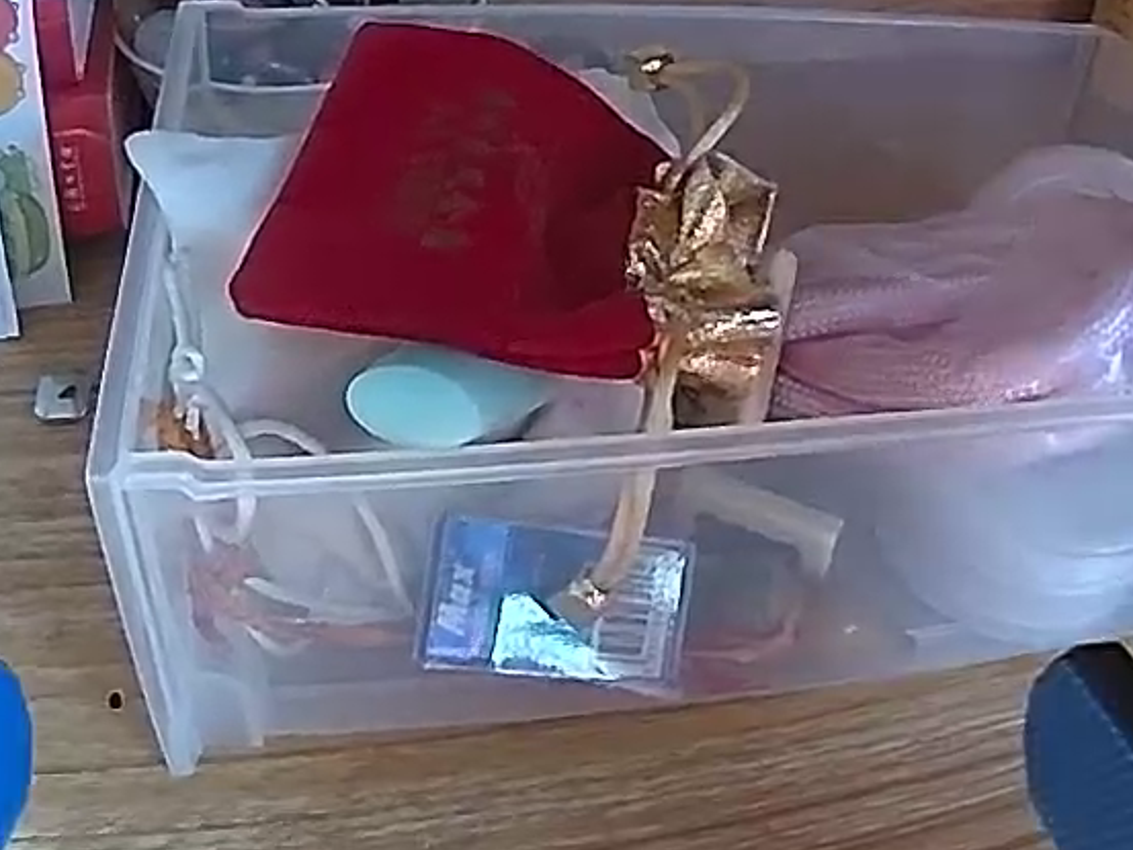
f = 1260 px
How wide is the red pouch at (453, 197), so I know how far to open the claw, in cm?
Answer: 5.9 cm
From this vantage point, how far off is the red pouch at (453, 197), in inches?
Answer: 8.0 in
